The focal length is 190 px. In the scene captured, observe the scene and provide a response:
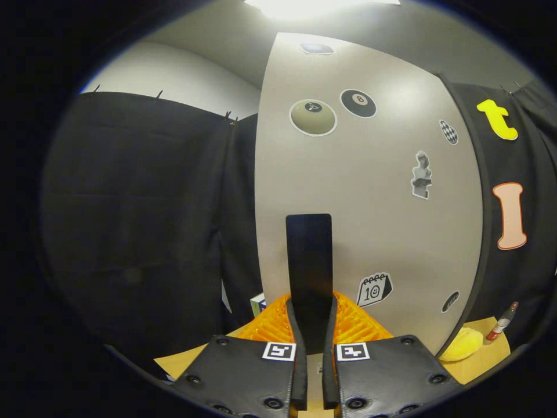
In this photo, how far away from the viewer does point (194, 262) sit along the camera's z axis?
85.4cm

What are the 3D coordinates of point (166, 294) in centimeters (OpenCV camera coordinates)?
(-56.2, 44.1, 70.2)

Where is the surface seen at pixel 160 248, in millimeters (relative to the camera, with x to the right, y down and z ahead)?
(-575, 200, 761)

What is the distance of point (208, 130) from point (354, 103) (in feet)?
3.49

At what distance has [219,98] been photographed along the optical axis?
59.88 inches

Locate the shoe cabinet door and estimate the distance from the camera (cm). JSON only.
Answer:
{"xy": [371, 191], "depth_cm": 15.8}

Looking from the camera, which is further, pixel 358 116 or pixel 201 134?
pixel 201 134

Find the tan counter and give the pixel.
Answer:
(478, 363)

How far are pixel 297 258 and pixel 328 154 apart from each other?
0.336 feet

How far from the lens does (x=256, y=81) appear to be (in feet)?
6.04

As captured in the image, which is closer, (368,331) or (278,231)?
(368,331)

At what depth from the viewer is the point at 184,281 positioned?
2.583ft

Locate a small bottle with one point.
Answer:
(502, 325)

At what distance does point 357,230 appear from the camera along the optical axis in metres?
0.15

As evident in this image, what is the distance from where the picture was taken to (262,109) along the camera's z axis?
15.1 centimetres

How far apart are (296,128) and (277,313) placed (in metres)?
0.17

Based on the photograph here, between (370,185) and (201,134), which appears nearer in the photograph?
(370,185)

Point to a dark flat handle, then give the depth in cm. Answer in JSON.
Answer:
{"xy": [308, 261], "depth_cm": 11.8}

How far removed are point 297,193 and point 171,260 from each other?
881mm

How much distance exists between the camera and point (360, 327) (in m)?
0.08

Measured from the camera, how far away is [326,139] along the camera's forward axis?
15.5 centimetres
